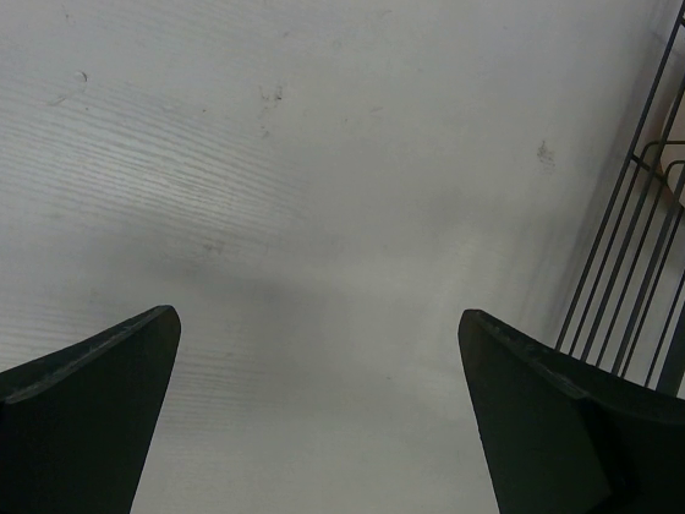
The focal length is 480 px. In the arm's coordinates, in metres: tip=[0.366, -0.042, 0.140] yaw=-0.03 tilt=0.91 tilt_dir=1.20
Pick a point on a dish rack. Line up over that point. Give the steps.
Dish rack: at (677, 255)
Spot straight below the gripper: (239, 283)
Offset right in the picture ≈ 0.358 m
Offset up in the picture ≈ 0.013 m
Picture right, in the arm's axes = (cos(yaw), sin(yaw)) = (cos(-0.03), sin(-0.03)) = (1.000, -0.030)
Picture up, in the arm's axes = (-sin(yaw), cos(yaw)) = (0.030, 1.000)
Move = offset right × picture right + offset up × picture up = 0.358 × (1.000, -0.030) + 0.013 × (0.030, 1.000) = (0.358, 0.002) m
Target = tip + move = (0.366, -0.042) + (0.358, 0.002) = (0.724, -0.040) m
Length of the move = √(0.358² + 0.002²) = 0.358 m
Lined up before moving (within 0.02 m)? 0.358 ≥ 0.02, so no
